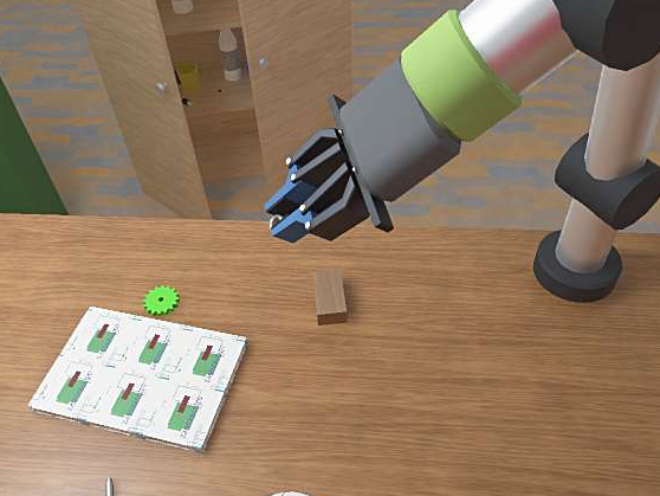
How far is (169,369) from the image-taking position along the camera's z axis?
736mm

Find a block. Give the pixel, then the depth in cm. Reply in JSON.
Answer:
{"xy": [329, 297], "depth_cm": 78.7}

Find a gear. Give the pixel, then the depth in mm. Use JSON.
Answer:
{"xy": [166, 303], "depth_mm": 812}

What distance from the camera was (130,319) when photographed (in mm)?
790

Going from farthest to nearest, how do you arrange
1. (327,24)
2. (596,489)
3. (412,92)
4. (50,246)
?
(327,24) → (50,246) → (596,489) → (412,92)

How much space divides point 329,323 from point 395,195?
406 millimetres

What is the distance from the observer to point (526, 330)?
30.27 inches

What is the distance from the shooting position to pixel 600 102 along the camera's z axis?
2.019ft

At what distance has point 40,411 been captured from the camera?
71.5cm

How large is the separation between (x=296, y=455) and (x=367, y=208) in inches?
14.12

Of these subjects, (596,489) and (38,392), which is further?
(38,392)

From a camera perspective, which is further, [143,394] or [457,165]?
[457,165]

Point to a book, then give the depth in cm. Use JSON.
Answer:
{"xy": [142, 378], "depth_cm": 73.0}

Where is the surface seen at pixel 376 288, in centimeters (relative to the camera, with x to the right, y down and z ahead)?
(6.2, 5.3, 82.4)

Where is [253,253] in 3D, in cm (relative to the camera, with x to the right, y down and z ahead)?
(-10.7, 0.8, 87.4)

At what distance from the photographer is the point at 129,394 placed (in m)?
0.716

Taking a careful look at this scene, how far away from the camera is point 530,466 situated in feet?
2.144

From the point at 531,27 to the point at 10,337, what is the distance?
729mm

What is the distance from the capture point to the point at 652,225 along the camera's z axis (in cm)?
206.9

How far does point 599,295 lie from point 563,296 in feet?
0.136
